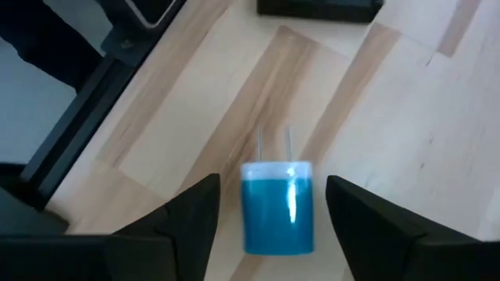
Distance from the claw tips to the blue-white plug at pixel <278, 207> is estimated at 1.6 cm.
